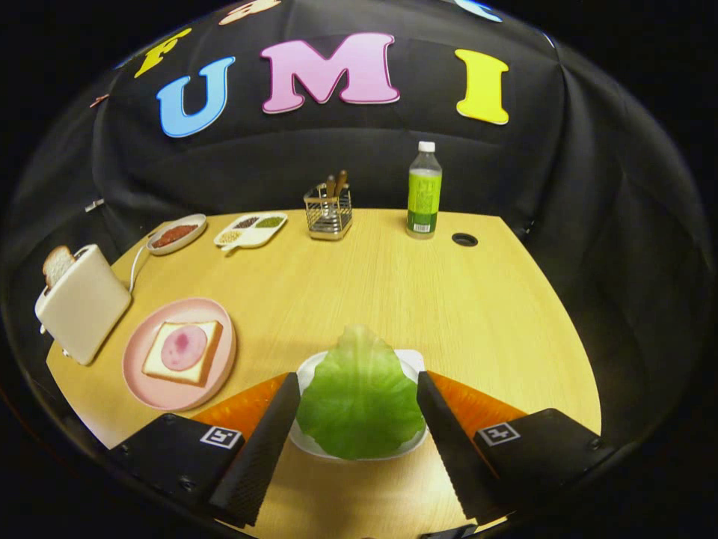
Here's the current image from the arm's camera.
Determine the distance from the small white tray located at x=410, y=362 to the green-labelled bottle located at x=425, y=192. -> 33.3 centimeters
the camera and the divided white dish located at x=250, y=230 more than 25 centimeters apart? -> yes
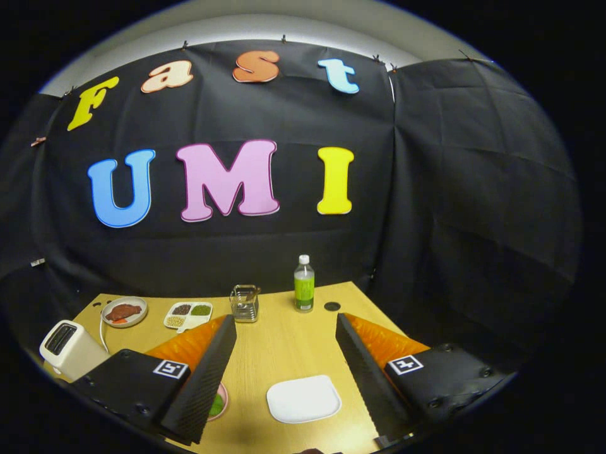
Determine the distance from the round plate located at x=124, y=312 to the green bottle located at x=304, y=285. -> 68.1 centimeters
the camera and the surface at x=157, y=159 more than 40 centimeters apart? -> yes
